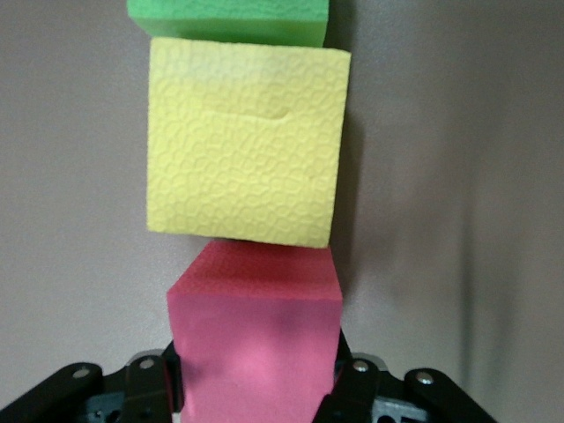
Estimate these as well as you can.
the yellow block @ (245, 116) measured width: 59 millimetres
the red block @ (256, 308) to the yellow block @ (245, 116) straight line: 62 millimetres
